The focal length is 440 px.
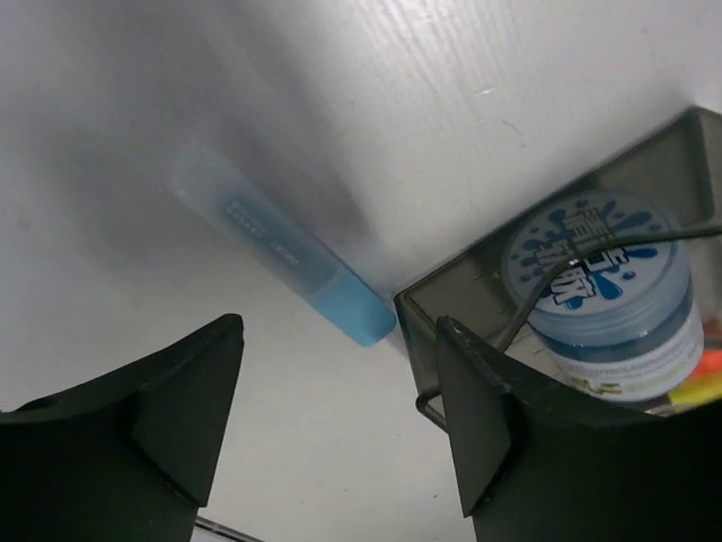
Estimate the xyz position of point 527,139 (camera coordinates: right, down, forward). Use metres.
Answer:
(0.070, -0.055, 0.177)

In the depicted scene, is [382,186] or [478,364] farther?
[382,186]

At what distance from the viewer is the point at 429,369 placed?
17.5 cm

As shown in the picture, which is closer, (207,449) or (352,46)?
(207,449)

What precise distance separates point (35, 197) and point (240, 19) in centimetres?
10.0

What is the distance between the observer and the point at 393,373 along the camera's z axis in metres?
0.259

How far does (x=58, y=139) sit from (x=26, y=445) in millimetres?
134

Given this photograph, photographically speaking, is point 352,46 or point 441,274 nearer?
point 352,46

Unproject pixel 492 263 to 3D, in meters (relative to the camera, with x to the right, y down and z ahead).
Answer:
(0.061, -0.005, 0.194)

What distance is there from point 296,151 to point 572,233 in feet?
0.374

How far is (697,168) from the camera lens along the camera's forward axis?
164 mm

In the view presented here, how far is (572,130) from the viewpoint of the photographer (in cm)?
17.8

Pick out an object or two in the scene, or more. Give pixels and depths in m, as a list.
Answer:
- grey bin [632,181]: 0.178 m
- blue-white round tub [604,288]: 0.157 m

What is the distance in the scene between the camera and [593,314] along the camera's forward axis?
15.4 centimetres

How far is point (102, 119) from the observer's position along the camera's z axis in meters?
0.149

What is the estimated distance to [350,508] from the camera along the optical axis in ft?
1.194

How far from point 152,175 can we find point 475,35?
125 millimetres

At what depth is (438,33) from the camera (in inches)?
5.83
